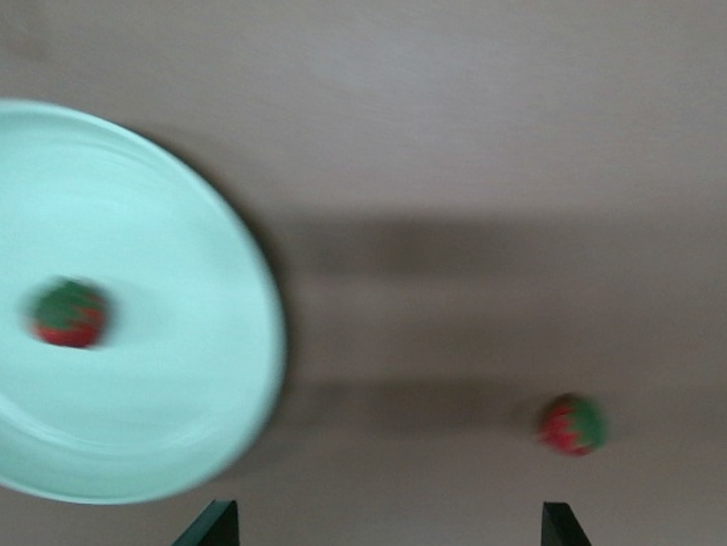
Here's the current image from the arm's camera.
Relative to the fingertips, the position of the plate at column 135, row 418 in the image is higher.
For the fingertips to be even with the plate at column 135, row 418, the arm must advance 11.6 centimeters.
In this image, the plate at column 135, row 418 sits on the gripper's left.
